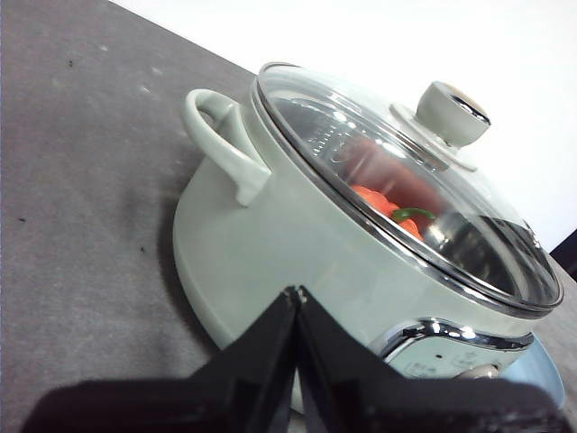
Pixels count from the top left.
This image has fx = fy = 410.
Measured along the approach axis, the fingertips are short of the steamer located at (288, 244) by 6.6 cm.
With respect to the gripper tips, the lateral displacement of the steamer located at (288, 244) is 0.3 cm left.
